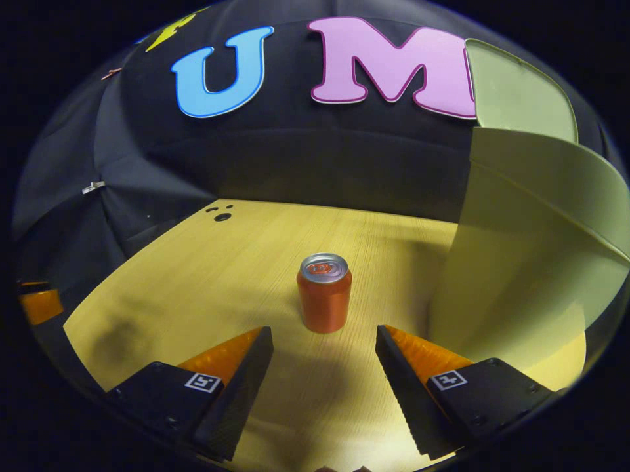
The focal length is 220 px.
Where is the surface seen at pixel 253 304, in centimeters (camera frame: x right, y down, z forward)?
(-10.2, 12.7, 32.1)

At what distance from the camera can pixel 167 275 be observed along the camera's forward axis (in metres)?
0.379

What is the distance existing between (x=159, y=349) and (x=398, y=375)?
34.7 cm

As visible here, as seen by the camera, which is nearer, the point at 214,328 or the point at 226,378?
the point at 226,378

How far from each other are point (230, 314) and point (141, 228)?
2.427 feet

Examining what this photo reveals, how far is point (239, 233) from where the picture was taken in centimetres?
53.2

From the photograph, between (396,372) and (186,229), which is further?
(186,229)

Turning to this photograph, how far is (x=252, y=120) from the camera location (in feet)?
1.420

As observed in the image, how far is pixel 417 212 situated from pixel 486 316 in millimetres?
476

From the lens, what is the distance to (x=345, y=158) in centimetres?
47.4

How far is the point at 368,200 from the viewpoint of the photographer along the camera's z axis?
0.561 meters

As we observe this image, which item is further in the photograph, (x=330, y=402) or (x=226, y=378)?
(x=330, y=402)

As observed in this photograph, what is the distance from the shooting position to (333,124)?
406 mm

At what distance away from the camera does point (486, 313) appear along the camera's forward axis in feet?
0.366

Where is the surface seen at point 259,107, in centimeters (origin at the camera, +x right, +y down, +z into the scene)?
(-13.4, -34.8, 40.3)

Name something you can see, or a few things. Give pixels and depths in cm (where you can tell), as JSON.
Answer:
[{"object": "pale wooden tabletop", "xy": [177, 288], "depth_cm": 34.4}, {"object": "tall pale-green plastic garbage bin", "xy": [525, 261]}, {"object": "black cloth wall", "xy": [296, 164], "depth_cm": 52.8}]

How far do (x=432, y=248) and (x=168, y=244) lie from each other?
0.688 meters

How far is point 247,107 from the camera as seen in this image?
404mm
